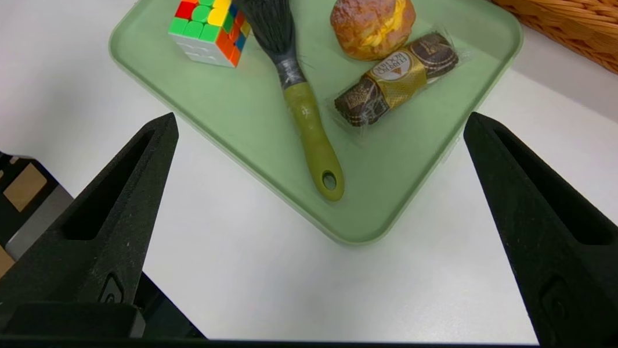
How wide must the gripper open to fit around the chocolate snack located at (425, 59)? 4.1 cm
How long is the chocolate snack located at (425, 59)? 11.5 cm
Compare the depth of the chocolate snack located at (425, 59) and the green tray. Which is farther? the green tray
